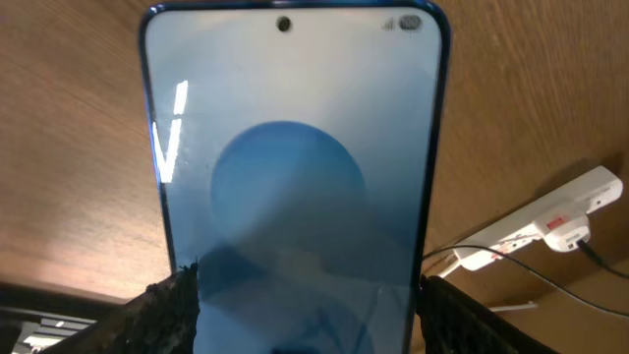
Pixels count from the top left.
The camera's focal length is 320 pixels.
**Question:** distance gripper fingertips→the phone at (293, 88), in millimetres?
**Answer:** 59

